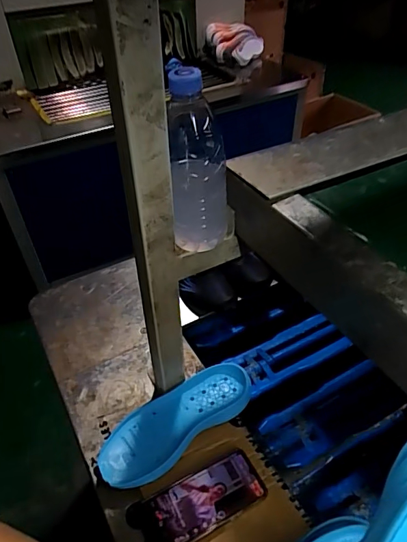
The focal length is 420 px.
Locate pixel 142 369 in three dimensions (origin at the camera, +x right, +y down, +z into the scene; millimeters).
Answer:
(-107, 174, 746)

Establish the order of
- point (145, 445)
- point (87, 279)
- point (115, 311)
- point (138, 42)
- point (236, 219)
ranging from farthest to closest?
point (87, 279)
point (115, 311)
point (145, 445)
point (236, 219)
point (138, 42)

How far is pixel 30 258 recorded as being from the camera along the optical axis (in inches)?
67.24

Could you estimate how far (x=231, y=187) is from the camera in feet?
1.60

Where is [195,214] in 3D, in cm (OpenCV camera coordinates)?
(-0.8, -6.3, 47.3)

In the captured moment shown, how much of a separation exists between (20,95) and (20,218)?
473mm

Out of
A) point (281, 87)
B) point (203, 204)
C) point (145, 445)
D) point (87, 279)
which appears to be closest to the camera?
point (203, 204)

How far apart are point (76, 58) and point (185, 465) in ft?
5.55

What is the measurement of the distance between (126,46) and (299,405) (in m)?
0.61

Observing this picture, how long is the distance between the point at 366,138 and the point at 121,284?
0.57 metres

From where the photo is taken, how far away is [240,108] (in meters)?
1.67

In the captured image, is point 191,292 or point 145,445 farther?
point 191,292

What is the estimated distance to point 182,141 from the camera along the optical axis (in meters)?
0.47

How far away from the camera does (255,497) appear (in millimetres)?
567

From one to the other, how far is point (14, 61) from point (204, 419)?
84.53 inches

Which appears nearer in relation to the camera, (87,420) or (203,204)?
(203,204)

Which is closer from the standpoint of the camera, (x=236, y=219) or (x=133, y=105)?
(x=133, y=105)

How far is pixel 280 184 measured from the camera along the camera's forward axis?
1.489 ft

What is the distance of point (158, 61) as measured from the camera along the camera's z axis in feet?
1.15

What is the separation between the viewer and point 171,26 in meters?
1.76

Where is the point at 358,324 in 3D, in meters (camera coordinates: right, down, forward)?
(0.138, 0.048, 0.378)

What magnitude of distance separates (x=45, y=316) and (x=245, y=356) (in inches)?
15.97

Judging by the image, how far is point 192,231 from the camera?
49.1 cm
